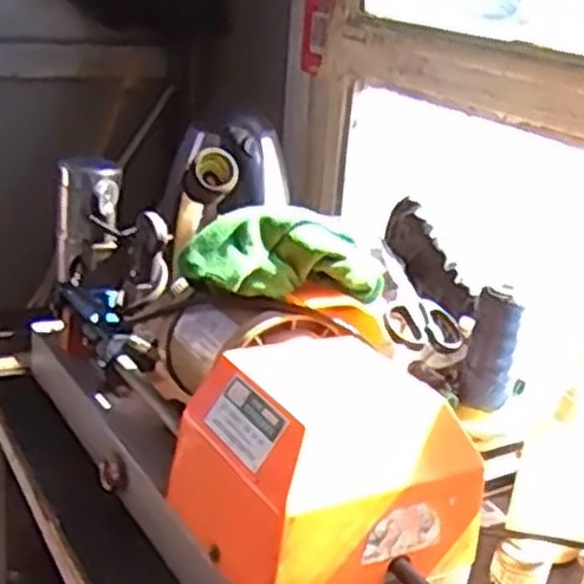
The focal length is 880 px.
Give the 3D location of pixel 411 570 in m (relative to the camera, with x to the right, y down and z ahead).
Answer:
(0.070, 0.164, 0.508)

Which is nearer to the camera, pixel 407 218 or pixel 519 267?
pixel 519 267

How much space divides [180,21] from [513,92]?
2.094ft

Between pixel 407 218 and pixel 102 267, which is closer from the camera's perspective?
pixel 102 267

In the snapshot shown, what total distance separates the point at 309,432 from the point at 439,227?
36.9cm

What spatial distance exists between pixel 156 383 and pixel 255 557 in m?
0.242

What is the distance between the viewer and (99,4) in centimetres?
117.9

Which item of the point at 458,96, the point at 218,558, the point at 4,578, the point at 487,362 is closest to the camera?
the point at 218,558

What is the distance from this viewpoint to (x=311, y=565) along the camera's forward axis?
48.3 cm

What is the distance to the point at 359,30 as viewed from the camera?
0.876m

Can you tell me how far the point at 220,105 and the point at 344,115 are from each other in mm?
271

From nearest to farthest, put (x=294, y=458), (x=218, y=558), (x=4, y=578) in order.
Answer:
(x=294, y=458) → (x=218, y=558) → (x=4, y=578)

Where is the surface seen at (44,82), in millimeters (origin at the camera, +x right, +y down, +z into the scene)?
(-326, -276, 1195)

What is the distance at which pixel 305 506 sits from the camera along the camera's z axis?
465 millimetres

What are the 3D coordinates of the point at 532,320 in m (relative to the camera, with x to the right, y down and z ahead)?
(0.202, 0.024, 0.732)

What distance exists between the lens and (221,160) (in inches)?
27.56

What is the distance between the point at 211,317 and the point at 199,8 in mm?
732

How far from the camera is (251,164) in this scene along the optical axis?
82.6cm

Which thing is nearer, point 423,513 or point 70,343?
point 423,513

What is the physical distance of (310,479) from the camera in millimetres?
472

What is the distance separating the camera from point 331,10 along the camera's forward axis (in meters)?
0.895

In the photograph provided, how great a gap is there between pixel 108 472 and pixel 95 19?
29.23 inches

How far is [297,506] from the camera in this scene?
464 millimetres
